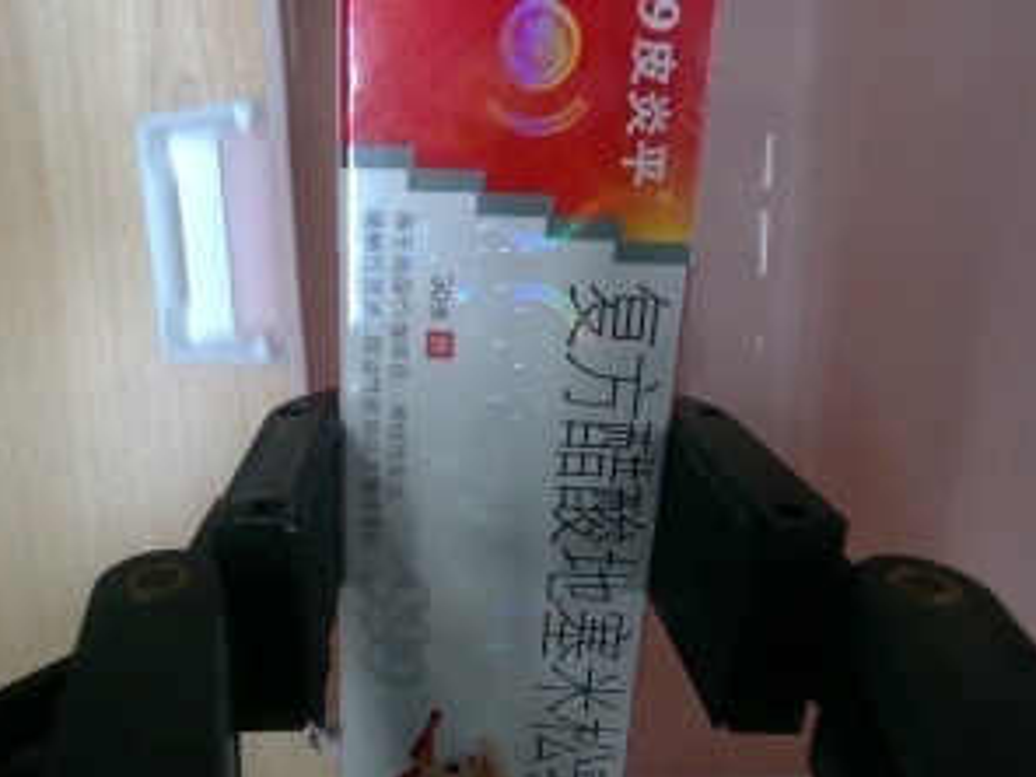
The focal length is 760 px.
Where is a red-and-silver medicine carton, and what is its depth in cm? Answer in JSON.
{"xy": [526, 103], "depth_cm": 8.2}
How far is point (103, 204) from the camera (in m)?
0.242
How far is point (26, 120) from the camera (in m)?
0.235
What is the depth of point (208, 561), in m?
0.071
